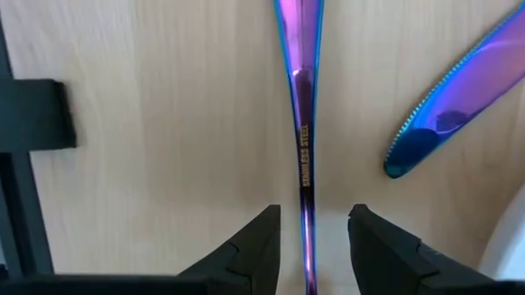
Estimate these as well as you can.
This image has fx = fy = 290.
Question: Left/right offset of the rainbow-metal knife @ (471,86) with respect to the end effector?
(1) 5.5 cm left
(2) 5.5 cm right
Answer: 2

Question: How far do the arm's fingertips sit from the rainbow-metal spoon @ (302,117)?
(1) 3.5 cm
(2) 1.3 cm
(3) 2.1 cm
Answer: 1

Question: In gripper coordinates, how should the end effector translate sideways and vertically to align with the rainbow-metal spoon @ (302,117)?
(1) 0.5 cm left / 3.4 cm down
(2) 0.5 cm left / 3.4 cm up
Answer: 2

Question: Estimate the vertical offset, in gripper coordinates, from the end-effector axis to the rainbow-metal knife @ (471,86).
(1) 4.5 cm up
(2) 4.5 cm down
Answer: 1

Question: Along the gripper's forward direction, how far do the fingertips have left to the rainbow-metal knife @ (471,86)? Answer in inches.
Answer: 0.4 in

